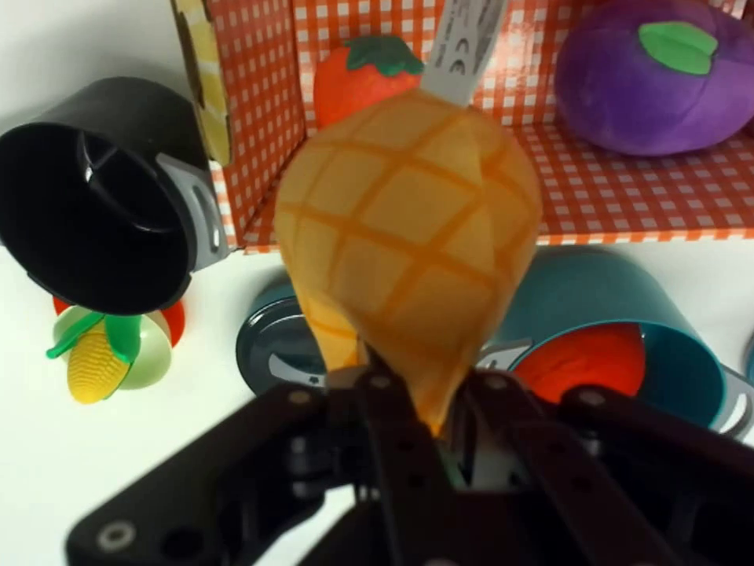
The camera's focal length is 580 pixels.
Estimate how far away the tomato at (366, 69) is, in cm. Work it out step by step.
Real span ≈ 5.2 cm
Endpoints: (314, 93), (410, 50)
Apparent span = √((410 − 314)² + (93 − 50)²) = 105 px
Distance = focal length × real span ÷ apparent span = 580 × 5.2 ÷ 105 = 28.7 cm
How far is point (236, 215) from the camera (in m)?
0.252
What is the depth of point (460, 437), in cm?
13.4
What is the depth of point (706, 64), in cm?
22.9
